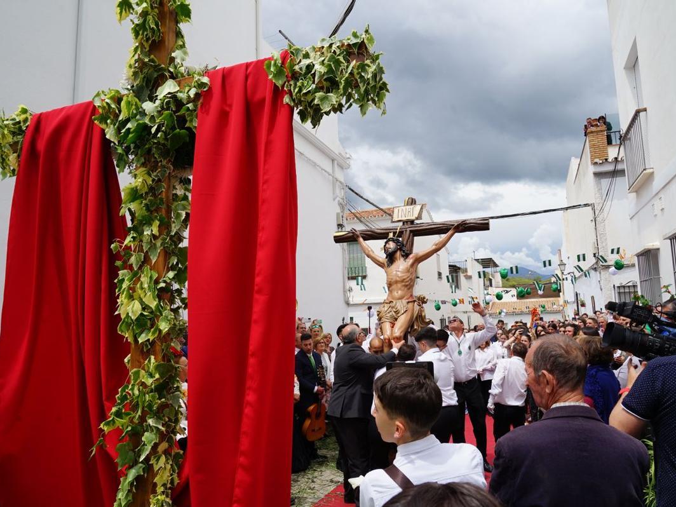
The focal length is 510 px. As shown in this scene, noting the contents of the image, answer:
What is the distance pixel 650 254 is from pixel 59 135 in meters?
8.79

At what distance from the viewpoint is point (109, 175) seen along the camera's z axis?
215cm

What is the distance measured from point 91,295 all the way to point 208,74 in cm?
96

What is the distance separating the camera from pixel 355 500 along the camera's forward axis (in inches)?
182

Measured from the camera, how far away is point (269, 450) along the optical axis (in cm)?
167

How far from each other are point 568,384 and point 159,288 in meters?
1.60

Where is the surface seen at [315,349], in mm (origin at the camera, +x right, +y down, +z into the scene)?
(-348, 1500, 7968)

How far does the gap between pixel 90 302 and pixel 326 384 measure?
5813 mm

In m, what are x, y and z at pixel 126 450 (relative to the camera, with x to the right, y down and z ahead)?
(-0.73, 0.68, 1.79)

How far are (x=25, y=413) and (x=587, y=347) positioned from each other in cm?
351

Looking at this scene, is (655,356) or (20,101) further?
(20,101)

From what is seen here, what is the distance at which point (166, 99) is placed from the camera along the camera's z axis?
76.3 inches

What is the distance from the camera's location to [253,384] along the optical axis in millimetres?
1670

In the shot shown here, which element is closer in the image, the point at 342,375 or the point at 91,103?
the point at 91,103

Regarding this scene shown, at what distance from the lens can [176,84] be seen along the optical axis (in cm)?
198

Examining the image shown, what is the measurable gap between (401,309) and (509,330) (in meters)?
4.50

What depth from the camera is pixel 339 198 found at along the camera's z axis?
17.1 m

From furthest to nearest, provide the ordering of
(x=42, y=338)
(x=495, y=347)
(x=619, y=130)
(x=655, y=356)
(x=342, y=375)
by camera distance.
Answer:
(x=619, y=130) → (x=495, y=347) → (x=342, y=375) → (x=655, y=356) → (x=42, y=338)

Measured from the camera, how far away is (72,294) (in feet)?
6.82

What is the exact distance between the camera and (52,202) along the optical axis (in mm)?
2203

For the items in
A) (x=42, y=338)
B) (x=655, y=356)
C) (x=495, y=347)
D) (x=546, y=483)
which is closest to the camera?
(x=546, y=483)

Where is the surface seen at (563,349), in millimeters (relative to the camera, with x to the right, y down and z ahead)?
(894, 379, 2003)

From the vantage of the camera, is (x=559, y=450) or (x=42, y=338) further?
(x=42, y=338)
